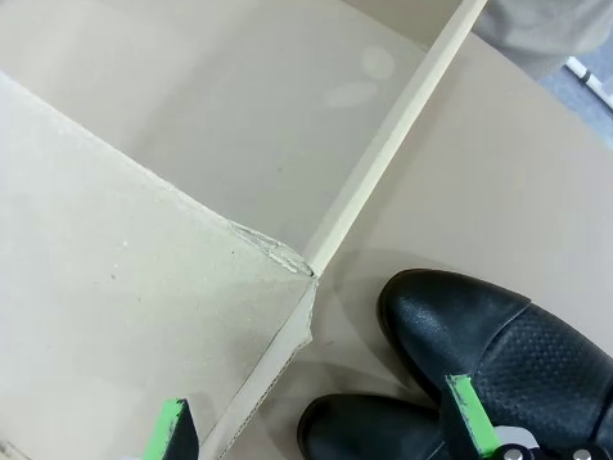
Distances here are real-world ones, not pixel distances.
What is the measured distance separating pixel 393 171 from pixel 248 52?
5.06 inches

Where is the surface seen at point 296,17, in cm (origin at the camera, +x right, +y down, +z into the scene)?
(-0.8, -15.4, 31.6)

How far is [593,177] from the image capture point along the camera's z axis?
1.062 feet

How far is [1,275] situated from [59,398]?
0.060 meters

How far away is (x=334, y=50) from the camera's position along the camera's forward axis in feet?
1.028

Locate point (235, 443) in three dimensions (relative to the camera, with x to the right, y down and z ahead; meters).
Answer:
(-0.041, 0.123, 0.248)

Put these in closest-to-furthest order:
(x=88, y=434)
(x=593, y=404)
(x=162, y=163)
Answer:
(x=88, y=434) → (x=593, y=404) → (x=162, y=163)

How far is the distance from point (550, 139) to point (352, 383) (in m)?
0.237

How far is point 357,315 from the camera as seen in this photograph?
27.5 centimetres

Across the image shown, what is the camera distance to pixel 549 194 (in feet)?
1.027

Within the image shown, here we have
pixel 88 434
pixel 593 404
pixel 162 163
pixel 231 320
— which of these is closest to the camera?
pixel 231 320

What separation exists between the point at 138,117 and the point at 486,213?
240 millimetres

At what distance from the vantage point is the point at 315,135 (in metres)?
0.298

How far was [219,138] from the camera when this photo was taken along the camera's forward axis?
28.8 centimetres

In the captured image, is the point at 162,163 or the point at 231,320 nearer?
the point at 231,320

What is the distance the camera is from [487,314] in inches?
9.64

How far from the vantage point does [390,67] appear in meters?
0.316

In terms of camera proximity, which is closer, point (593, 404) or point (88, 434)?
point (88, 434)

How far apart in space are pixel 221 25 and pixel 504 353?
282 mm

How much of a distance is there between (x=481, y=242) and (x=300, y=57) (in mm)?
176

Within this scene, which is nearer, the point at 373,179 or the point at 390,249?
the point at 373,179

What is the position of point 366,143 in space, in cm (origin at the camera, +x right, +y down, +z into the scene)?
(3.9, -5.7, 30.0)

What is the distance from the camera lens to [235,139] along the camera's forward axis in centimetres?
29.0
